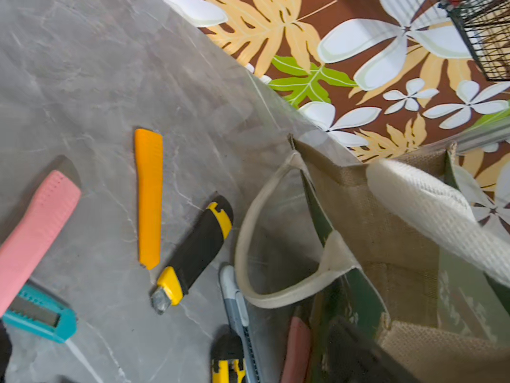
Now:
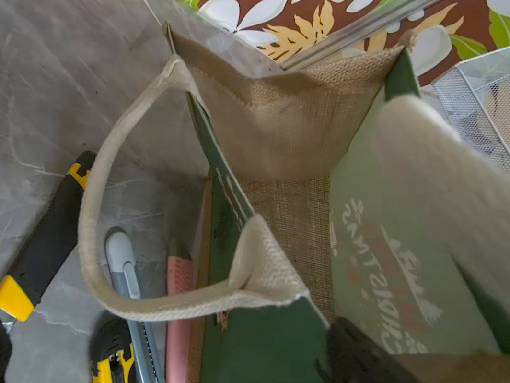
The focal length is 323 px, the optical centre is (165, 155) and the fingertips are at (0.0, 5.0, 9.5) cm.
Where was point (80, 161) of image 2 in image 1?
[216, 202]
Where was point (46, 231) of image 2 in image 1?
[193, 244]
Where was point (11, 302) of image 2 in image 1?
[170, 286]
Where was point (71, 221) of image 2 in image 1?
[211, 241]
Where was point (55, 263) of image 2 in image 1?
[197, 269]
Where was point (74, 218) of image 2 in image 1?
[214, 240]
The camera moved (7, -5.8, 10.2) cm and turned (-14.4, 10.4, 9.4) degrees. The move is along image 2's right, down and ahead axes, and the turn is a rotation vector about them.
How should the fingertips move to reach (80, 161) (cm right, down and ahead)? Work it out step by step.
Same point in image 1: (216, 202)
Lens distortion: small
Corrected for the turn = (216, 202) rotated by (14.4, -10.4, -9.4) degrees = (157, 116)
Parallax in x = 157 - 80 = 77 px
Pixels from centre = 157 - 165 = -8 px
Depth = (focal length × move right - pixels from centre × move ahead) / parallax = (323 × 7 - (-8) × 10.2) / 77 = (2261 - (-81.6)) / 77 = 2342.6 / 77 = 30.4 cm
Right of the camera = (x - centre x) × depth / focal length = (80 - 165) × 30.4 / 323 = -8.0 cm
Down from the camera = (y - centre y) × depth / focal length = (161 - 155) × 30.4 / 323 = 0.6 cm
From the fingertips = (right, down, depth) - fingertips = (-8.0, 0.6, 30.4) - (0.0, 5.0, 9.5) = (-8.0, -4.4, 20.9) cm
Between the fingers? no
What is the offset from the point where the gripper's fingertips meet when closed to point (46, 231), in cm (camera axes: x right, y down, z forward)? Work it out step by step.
Same point in image 1: (193, 244)
Lens distortion: small
Corrected for the turn = (193, 244) rotated by (14.4, -10.4, -9.4) degrees = (141, 160)
Parallax in x = 141 - 46 = 95 px
Pixels from centre = 141 - 165 = -24 px
Depth = (focal length × move right - pixels from centre × move ahead) / parallax = (323 × 7 - (-24) × 10.2) / 95 = (2261 - (-244.8)) / 95 = 2505.8 / 95 = 26.4 cm
Right of the camera ≈ -9.7 cm
Down from the camera ≈ 5.8 cm
From the fingertips = (right, down, depth) - fingertips = (-9.7, 5.8, 26.4) - (0.0, 5.0, 9.5) = (-9.7, 0.8, 16.9) cm
Between the fingers? no
